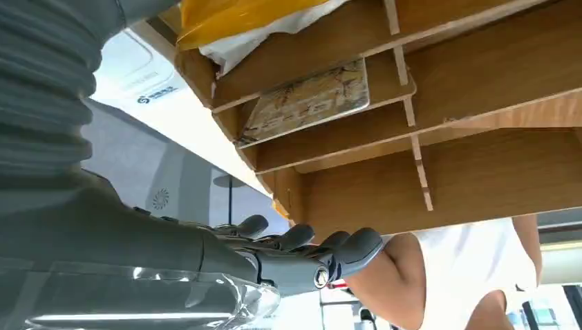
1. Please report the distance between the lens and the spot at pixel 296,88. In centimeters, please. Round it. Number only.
15
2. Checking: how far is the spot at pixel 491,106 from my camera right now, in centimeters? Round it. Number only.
15
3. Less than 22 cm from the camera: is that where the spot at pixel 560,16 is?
Yes
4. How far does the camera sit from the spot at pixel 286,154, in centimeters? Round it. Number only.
19
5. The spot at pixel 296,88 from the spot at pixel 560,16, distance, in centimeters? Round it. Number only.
14
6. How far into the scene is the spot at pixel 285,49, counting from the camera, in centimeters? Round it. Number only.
15
